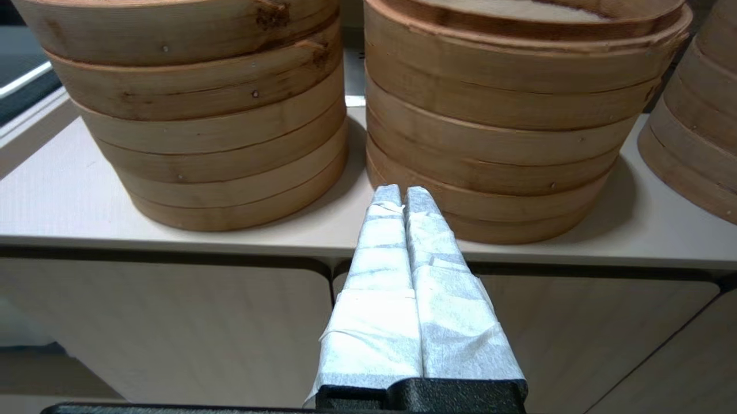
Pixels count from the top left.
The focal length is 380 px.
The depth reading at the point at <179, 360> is 54.6 cm.
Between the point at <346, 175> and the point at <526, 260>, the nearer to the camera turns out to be the point at <526, 260>.
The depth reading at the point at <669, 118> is 39.9 cm.
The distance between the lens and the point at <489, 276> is 37.1 cm.
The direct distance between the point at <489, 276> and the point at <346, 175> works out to 18.5 cm.
